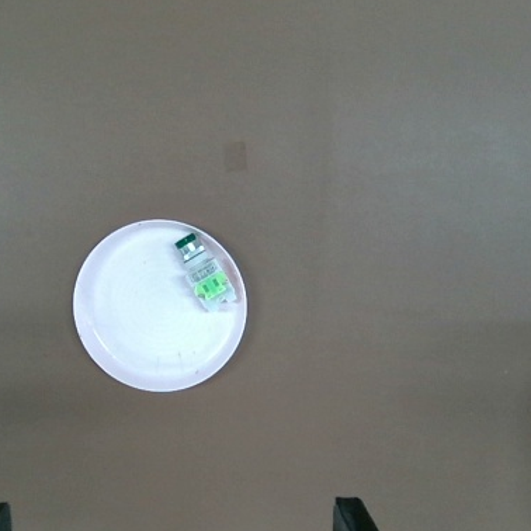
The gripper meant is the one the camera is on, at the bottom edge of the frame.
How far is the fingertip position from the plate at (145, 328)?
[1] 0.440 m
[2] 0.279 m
1
